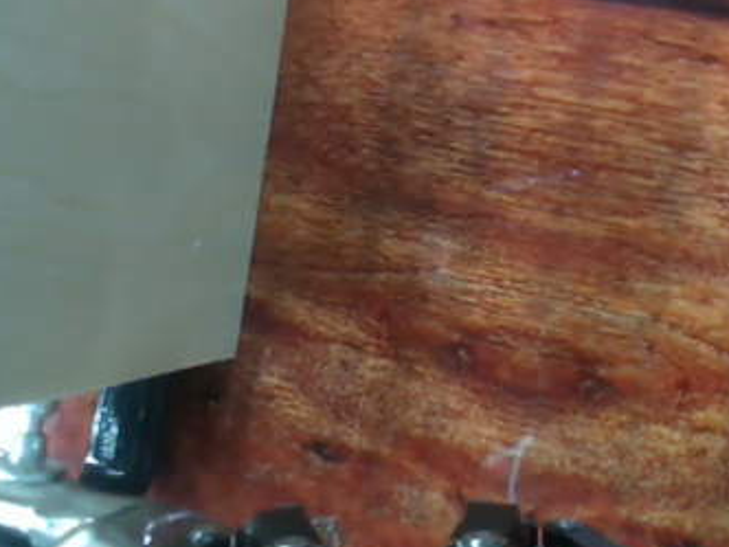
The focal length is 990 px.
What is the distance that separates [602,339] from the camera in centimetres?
40.5

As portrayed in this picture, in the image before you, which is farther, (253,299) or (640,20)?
(253,299)

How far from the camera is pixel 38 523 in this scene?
30.0cm

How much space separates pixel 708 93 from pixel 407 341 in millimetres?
161

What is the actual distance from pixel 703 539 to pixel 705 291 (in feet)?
0.325

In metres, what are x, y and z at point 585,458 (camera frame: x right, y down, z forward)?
(0.091, 0.076, 0.406)

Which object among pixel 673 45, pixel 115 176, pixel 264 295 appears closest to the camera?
pixel 115 176

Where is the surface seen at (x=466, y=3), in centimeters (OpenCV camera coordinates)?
(4.4, -11.5, 41.8)

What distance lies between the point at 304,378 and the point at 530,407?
9.8 centimetres

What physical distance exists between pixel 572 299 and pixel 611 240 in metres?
0.029

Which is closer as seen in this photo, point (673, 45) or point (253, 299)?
point (673, 45)

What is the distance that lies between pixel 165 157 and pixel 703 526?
25.3 cm

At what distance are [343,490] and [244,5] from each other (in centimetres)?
20.5

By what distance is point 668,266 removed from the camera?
400 millimetres

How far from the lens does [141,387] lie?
0.406 meters

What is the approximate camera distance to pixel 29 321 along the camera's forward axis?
26.7cm

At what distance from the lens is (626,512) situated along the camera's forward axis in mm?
402

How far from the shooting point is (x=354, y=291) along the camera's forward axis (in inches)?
16.84

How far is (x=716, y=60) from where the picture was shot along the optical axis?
0.396 metres

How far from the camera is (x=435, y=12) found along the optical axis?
16.59 inches

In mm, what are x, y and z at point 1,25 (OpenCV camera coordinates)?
(-85, -58, 234)

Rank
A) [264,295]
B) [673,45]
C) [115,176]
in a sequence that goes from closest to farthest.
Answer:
[115,176] → [673,45] → [264,295]

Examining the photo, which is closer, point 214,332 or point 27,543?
point 27,543
